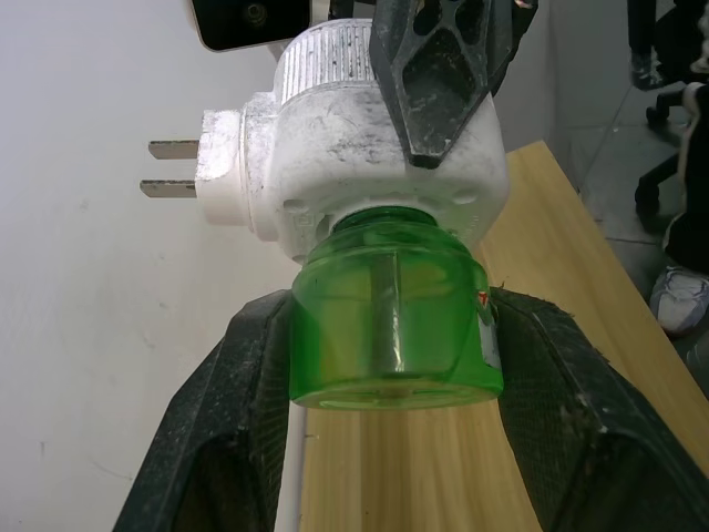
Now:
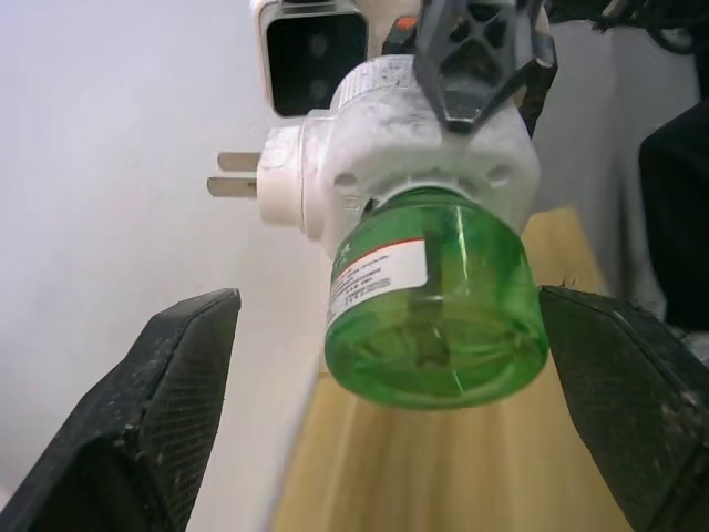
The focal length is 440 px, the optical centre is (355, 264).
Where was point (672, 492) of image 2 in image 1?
on the gripper
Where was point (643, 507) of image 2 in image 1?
on the gripper
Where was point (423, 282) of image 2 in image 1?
moved
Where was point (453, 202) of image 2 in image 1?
moved
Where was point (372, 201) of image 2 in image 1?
moved
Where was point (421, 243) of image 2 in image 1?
moved
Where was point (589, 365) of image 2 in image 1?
on the gripper
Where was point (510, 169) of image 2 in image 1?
moved
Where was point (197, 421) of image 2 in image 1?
on the gripper
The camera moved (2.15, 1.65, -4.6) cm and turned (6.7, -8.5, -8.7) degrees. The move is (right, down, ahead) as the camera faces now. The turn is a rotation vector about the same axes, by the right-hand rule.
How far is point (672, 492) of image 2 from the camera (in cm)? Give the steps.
Match in image 1: it moves with the camera, so can't triangulate
Depth by eye ≈ 6.1 cm
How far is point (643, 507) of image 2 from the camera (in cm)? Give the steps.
Match in image 1: it moves with the camera, so can't triangulate
Depth by eye ≈ 6.4 cm
